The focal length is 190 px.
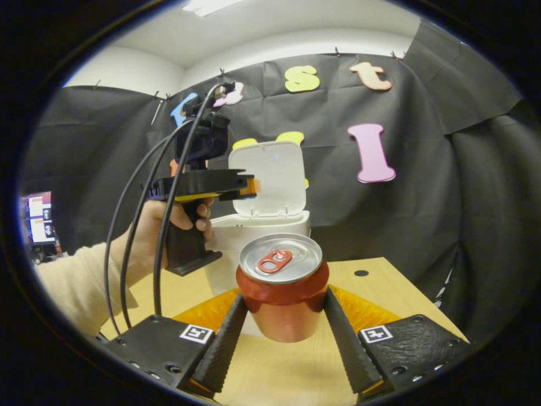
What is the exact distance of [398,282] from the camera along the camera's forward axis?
416mm

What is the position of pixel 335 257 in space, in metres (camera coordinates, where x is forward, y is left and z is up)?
(0.713, -0.280, -0.272)

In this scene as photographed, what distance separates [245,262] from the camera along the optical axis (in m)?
0.109

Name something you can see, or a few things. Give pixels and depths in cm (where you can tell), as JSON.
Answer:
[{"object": "white bin", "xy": [264, 226]}, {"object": "screen", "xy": [41, 217]}, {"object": "red pop can", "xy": [282, 290], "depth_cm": 9.4}, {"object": "wooden desk", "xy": [376, 293], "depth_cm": 39.5}, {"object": "cream sleeve", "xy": [78, 282]}]

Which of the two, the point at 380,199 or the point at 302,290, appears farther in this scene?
the point at 380,199

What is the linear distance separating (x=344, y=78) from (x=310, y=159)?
58.7 cm

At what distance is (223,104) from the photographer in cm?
90.9

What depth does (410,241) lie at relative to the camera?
57.9 cm

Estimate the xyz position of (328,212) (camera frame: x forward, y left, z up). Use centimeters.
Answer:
(70.6, -23.7, -4.5)

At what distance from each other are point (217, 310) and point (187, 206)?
15.1 cm

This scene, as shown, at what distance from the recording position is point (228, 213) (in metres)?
0.859

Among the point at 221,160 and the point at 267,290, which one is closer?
the point at 267,290

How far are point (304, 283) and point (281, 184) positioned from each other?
344mm

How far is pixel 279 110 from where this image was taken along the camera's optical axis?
797mm

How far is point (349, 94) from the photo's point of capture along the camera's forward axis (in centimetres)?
66.3

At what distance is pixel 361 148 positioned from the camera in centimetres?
63.8

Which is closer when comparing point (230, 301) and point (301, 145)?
point (230, 301)

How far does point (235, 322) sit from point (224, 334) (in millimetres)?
24
